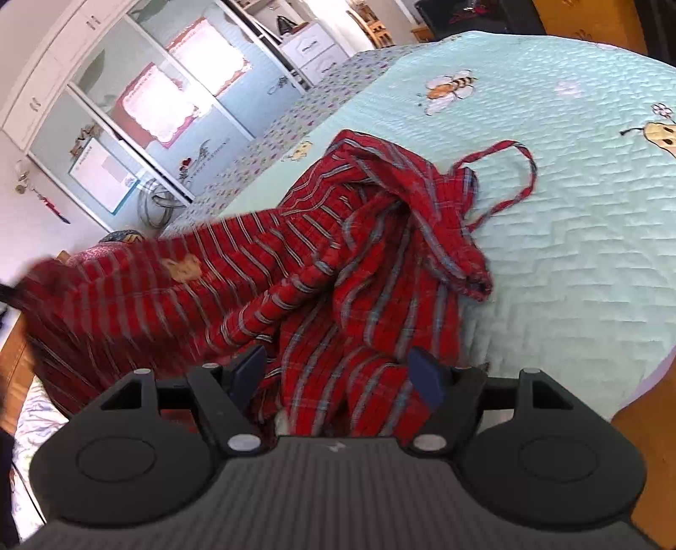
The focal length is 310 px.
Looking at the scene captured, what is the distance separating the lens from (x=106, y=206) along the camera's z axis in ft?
6.952

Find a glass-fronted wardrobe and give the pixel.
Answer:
[140,110]

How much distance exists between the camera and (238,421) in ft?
0.206

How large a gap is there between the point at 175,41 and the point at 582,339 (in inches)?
106.68

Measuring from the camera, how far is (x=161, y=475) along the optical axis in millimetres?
41

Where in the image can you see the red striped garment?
(363,271)

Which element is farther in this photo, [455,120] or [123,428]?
[455,120]

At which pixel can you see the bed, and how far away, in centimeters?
(571, 237), 20.4 centimeters

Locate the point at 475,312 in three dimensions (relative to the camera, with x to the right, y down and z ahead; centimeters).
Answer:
(10.7, 2.7, 23.4)

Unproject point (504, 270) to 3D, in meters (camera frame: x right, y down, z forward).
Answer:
(0.136, -0.007, 0.235)

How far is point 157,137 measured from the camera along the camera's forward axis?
1995 millimetres

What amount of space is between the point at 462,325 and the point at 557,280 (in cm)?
8.7

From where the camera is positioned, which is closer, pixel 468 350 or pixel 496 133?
pixel 468 350

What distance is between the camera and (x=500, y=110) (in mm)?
352

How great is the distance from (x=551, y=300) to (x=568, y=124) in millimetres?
232

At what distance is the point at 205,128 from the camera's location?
2083mm

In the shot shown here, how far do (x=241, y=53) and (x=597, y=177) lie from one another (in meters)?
2.442

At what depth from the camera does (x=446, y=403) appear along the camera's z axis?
0.233 ft

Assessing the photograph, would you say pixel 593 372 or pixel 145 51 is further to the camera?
pixel 145 51

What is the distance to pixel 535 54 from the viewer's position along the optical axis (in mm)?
368
